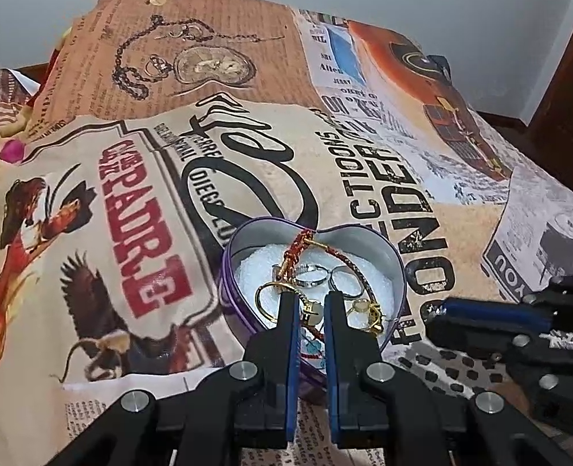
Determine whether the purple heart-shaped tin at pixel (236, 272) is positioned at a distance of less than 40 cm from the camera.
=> yes
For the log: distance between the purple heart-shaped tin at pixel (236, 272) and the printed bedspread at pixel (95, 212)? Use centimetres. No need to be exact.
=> 12 cm
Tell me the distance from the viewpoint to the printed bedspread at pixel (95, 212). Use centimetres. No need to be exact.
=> 22 cm
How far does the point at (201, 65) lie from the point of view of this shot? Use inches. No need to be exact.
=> 19 in
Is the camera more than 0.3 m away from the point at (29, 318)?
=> no
